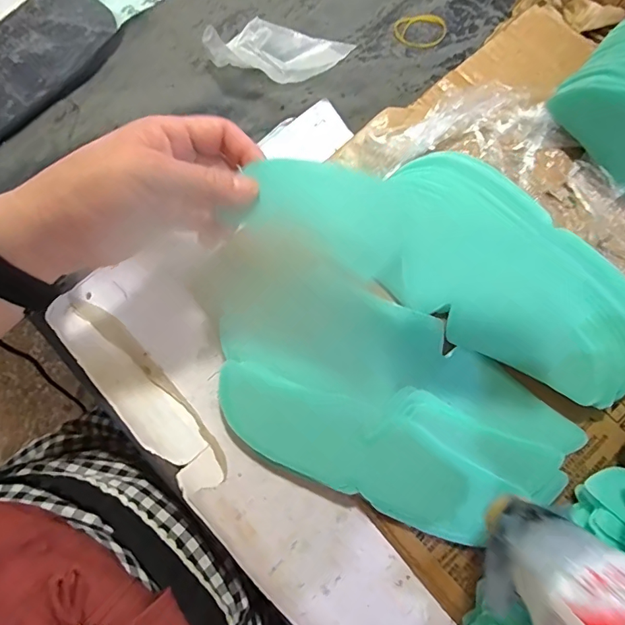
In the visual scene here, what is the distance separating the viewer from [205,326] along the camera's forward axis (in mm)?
347

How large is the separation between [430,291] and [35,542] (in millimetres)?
298

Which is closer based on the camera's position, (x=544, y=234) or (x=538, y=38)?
(x=544, y=234)

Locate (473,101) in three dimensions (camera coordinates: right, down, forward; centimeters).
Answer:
(13.1, -17.2, 35.4)

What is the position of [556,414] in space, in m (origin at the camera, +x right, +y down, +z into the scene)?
(0.183, 0.077, 0.324)

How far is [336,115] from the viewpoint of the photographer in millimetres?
390

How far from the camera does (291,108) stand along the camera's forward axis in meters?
0.388

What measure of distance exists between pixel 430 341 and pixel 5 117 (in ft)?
1.360

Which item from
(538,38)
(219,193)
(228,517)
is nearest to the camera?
(219,193)

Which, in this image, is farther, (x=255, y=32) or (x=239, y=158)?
(x=255, y=32)

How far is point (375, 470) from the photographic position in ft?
1.033

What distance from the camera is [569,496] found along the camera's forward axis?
313 millimetres

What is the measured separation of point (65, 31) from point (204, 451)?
40.0cm

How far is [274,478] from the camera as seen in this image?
328 millimetres

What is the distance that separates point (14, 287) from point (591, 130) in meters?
0.436

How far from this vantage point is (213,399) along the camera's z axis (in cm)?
34.1

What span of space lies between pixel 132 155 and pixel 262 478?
23.8 cm

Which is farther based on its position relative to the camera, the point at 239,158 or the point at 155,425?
the point at 155,425

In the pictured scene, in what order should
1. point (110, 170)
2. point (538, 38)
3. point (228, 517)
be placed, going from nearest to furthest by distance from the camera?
1. point (110, 170)
2. point (228, 517)
3. point (538, 38)

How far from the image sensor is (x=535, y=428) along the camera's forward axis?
1.054 feet

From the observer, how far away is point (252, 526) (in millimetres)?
320

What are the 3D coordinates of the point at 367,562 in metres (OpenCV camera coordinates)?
(0.040, 0.183, 0.318)

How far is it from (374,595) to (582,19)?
0.515 meters
